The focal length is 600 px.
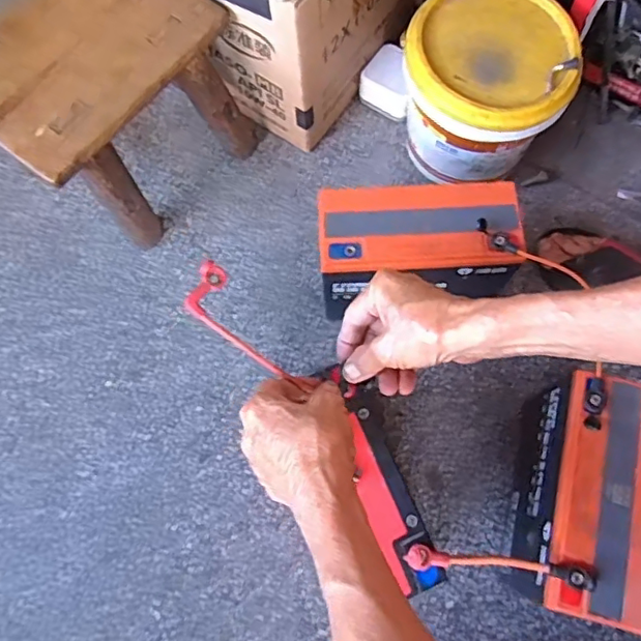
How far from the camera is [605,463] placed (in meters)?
0.465

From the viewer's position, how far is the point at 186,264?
698mm

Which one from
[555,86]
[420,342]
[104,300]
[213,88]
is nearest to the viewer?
[420,342]

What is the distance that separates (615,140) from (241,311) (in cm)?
52.5

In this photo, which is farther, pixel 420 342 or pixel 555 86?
pixel 555 86

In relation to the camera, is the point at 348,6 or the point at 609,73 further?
the point at 609,73

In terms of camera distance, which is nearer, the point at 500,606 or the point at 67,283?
the point at 500,606

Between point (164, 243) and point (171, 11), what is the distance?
251 millimetres

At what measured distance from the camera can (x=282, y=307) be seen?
0.683 meters

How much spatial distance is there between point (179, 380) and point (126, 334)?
0.079 metres

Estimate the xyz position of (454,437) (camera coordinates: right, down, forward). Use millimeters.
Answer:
(143, 122, 641)

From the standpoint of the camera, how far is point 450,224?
1.722 feet

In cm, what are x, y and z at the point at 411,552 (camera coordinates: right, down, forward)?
(6.6, 16.4, 43.9)

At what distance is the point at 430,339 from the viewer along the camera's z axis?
0.387m

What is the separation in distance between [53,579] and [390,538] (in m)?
0.357

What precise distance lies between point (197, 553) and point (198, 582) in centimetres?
2.6

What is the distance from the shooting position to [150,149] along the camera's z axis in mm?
747

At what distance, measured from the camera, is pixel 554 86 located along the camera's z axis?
0.560 meters

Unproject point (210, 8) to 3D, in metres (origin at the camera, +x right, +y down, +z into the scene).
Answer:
(-0.105, -0.302, 0.570)

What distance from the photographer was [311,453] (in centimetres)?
35.5

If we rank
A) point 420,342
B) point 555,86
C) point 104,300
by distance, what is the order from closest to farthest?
point 420,342 < point 555,86 < point 104,300

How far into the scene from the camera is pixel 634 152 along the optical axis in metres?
0.738

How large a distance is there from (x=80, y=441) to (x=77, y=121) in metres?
0.321
